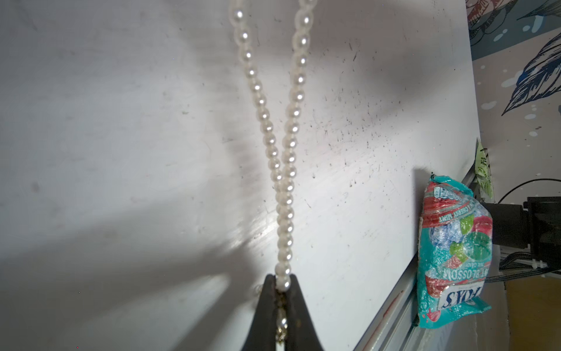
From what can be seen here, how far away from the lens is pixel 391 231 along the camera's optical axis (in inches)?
7.73

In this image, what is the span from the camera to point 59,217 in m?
0.063

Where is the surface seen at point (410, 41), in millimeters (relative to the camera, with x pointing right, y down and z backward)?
(161, -149, -242)

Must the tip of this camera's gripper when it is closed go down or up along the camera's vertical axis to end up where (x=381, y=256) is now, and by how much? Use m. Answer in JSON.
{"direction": "down", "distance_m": 0.024}

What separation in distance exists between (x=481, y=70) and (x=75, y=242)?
766mm

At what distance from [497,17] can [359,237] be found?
0.647 metres

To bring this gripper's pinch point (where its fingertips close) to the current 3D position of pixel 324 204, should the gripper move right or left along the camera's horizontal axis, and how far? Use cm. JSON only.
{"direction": "right", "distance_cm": 3.2}

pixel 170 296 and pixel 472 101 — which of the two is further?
pixel 472 101

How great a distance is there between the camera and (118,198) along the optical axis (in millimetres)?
71

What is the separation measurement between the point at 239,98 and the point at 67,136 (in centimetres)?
6.6

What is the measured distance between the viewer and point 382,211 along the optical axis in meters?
0.187

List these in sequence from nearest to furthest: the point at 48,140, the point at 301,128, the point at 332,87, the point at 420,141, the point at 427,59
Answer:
the point at 48,140 → the point at 301,128 → the point at 332,87 → the point at 420,141 → the point at 427,59

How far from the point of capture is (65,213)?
6.3cm

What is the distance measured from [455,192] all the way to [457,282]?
9.2 cm

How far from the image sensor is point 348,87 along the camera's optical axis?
16.0 cm

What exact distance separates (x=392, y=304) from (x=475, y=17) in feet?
2.184

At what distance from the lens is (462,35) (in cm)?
41.1

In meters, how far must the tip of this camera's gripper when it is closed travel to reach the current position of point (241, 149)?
0.064

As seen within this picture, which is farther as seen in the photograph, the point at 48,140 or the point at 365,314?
the point at 365,314

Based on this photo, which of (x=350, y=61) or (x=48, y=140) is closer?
(x=48, y=140)

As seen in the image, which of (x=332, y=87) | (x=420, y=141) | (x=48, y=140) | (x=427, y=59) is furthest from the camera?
(x=427, y=59)

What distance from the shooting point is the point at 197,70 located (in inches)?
3.50

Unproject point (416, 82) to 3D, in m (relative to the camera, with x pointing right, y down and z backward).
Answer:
(0.175, -0.106, -0.250)

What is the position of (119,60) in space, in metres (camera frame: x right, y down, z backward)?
(-0.059, -0.038, -0.072)

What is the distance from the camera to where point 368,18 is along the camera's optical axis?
18.4cm

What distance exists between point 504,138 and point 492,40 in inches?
8.91

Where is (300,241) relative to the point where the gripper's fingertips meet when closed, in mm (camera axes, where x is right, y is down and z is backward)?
(13, -10, -29)
